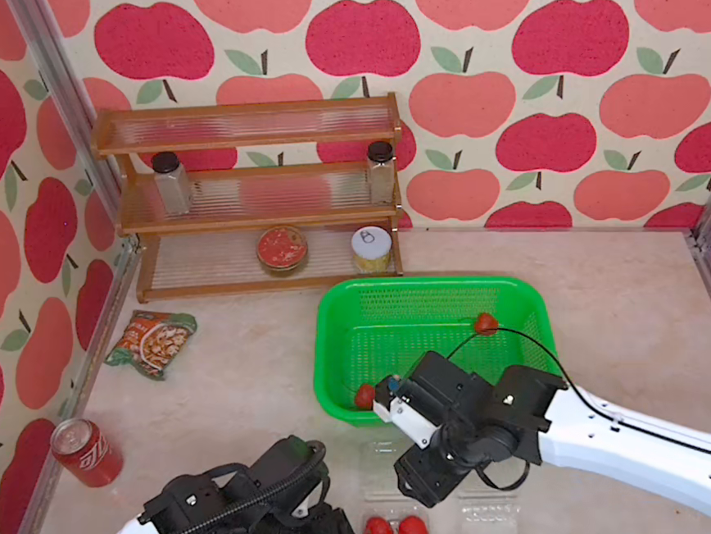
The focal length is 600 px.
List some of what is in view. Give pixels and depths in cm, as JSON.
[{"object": "spice jar on shelf", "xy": [381, 163], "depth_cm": 100.2}, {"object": "left spice jar", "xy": [168, 168], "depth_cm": 98.6}, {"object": "red gold round tin", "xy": [282, 250], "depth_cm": 113.8}, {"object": "soup mix packet", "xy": [152, 342], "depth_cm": 104.0}, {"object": "red soda can", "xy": [79, 445], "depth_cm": 81.9}, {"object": "wooden shelf rack", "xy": [218, 198], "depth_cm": 116.8}]
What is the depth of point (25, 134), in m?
0.917
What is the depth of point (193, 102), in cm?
104.4
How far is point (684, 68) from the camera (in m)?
1.002
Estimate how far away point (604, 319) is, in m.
1.100
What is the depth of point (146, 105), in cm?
104.7
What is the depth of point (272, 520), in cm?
61.3
